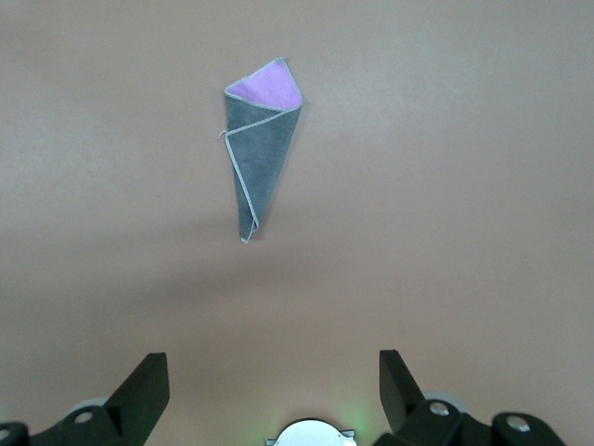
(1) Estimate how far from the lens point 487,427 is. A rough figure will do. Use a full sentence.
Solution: Point 487,427 has a depth from the camera of 10 centimetres.
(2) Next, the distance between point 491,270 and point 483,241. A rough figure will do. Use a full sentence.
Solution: A straight line from point 491,270 to point 483,241 would be 6 centimetres long.
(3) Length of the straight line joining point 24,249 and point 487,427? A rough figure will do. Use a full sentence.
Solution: The actual distance between point 24,249 and point 487,427 is close to 79 centimetres.
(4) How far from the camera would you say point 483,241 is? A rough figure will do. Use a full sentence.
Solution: The camera sees point 483,241 at a depth of 65 centimetres.
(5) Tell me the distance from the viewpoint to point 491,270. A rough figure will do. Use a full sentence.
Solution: The distance between the lens and point 491,270 is 66 centimetres.
